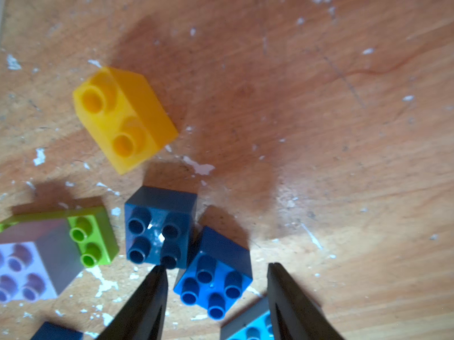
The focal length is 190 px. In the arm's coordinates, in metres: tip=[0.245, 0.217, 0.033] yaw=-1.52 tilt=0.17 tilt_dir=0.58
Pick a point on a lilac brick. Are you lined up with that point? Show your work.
Lilac brick: at (29, 257)
Where the gripper would land: (218, 274)
Error right in the picture ≈ -0.089 m
Error up in the picture ≈ 0.011 m
Picture right, in the arm's axes = (cos(yaw), sin(yaw)) = (cos(-1.52), sin(-1.52)) = (0.051, -0.999)
Picture up, in the arm's axes = (-sin(yaw), cos(yaw)) = (0.999, 0.051)
Move = error right × picture right + error up × picture up = -0.089 × (0.051, -0.999) + 0.011 × (0.999, 0.051) = (0.006, 0.089) m
New position = tip + move = (0.245, 0.217) + (0.006, 0.089) = (0.251, 0.306) m
Length of the move = √(0.006² + 0.089²) = 0.089 m
Lined up (within 0.02 m)? 0.089 ≥ 0.02, so no
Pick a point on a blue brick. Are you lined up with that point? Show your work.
Blue brick: at (160, 210)
Where the gripper would land: (218, 274)
Error right in the picture ≈ -0.027 m
Error up in the picture ≈ 0.031 m
Picture right, in the arm's axes = (cos(yaw), sin(yaw)) = (cos(-1.52), sin(-1.52)) = (0.051, -0.999)
Picture up, in the arm's axes = (-sin(yaw), cos(yaw)) = (0.999, 0.051)
Move = error right × picture right + error up × picture up = -0.027 × (0.051, -0.999) + 0.031 × (0.999, 0.051) = (0.030, 0.029) m
New position = tip + move = (0.245, 0.217) + (0.030, 0.029) = (0.275, 0.246) m
Length of the move = √(0.030² + 0.029²) = 0.042 m
Lined up (within 0.02 m)? 0.042 ≥ 0.02, so no
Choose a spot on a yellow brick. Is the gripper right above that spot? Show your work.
Yellow brick: at (120, 112)
Where the gripper would land: (218, 274)
Error right in the picture ≈ -0.034 m
Error up in the picture ≈ 0.074 m
Picture right, in the arm's axes = (cos(yaw), sin(yaw)) = (cos(-1.52), sin(-1.52)) = (0.051, -0.999)
Picture up, in the arm's axes = (-sin(yaw), cos(yaw)) = (0.999, 0.051)
Move = error right × picture right + error up × picture up = -0.034 × (0.051, -0.999) + 0.074 × (0.999, 0.051) = (0.072, 0.038) m
New position = tip + move = (0.245, 0.217) + (0.072, 0.038) = (0.317, 0.255) m
Length of the move = √(0.072² + 0.038²) = 0.081 m
Lined up (within 0.02 m)? 0.081 ≥ 0.02, so no
